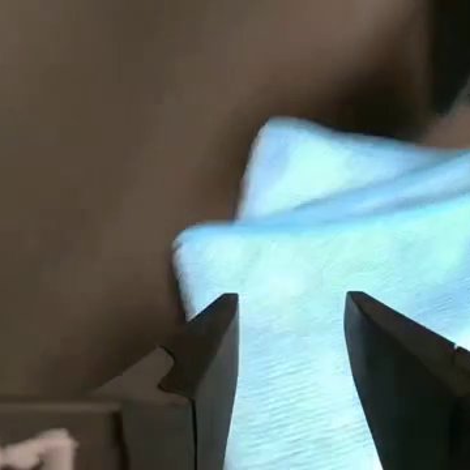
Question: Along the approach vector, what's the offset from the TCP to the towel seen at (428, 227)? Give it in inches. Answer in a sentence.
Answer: Measured along the approach axis, the fingertips are short of the towel seen at (428, 227) by 4.1 in.

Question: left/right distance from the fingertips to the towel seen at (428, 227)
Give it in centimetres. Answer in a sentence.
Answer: The side offset from the fingertips to the towel seen at (428, 227) works out to 7.9 cm right.

